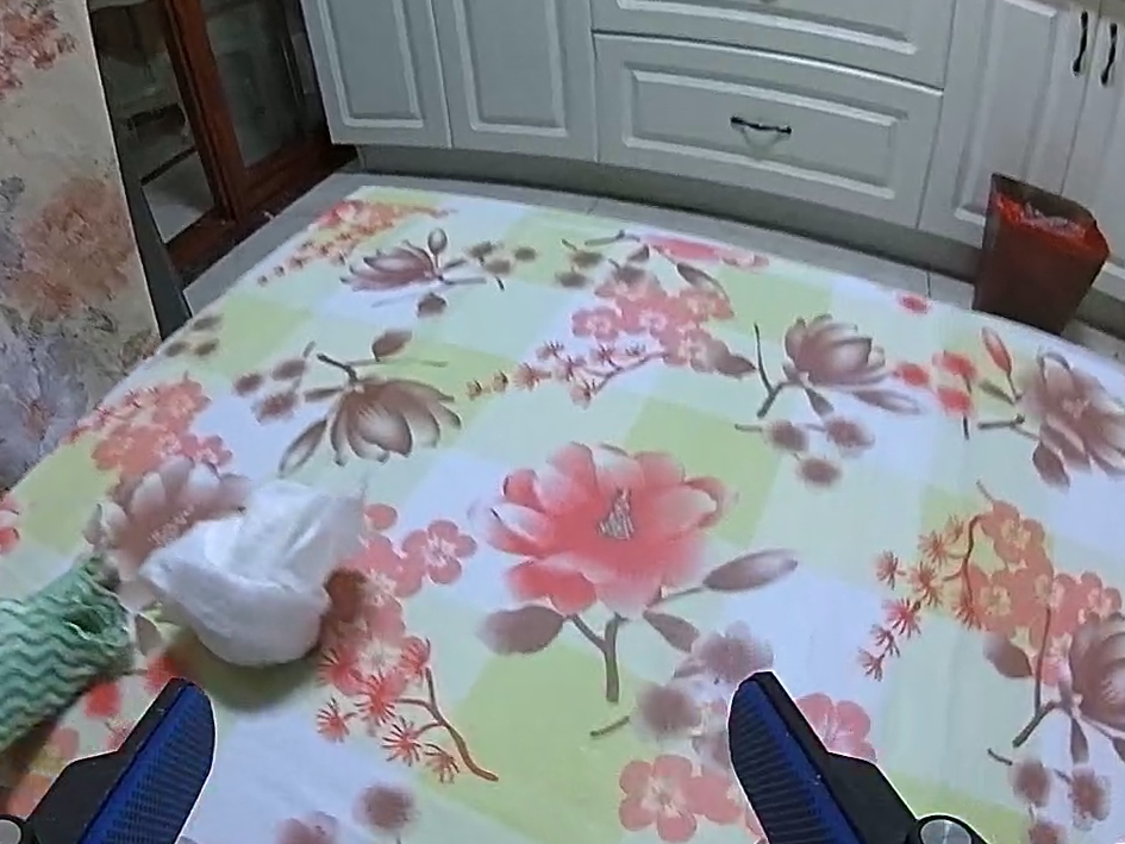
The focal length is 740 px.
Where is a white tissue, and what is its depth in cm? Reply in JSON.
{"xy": [245, 582], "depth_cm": 19.4}
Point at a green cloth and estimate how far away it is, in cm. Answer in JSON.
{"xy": [35, 652], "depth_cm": 20.3}
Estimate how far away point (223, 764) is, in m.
0.200
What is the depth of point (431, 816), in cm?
18.4
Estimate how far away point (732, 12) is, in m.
1.145
